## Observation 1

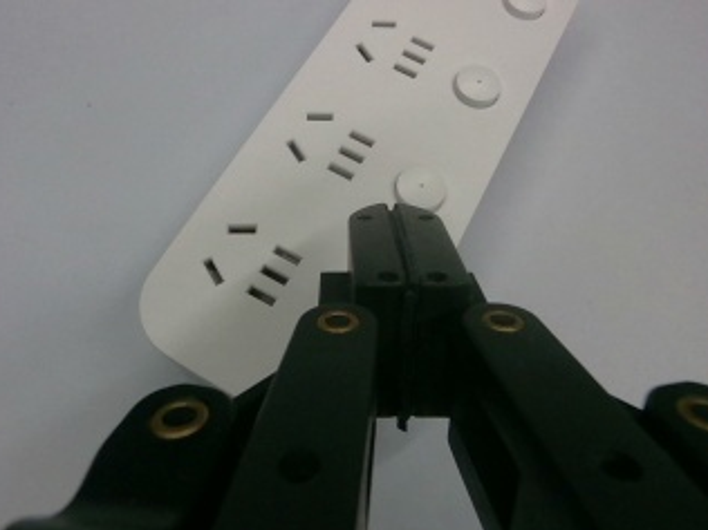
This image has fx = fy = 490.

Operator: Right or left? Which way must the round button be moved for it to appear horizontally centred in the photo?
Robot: left
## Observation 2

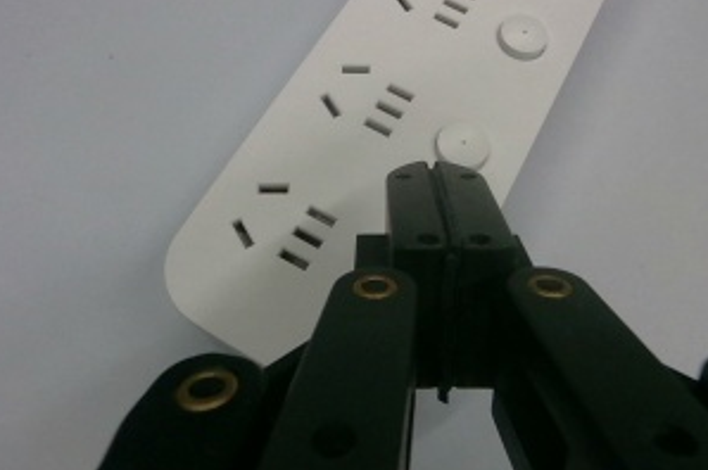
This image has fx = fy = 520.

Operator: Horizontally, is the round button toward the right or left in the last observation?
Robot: right
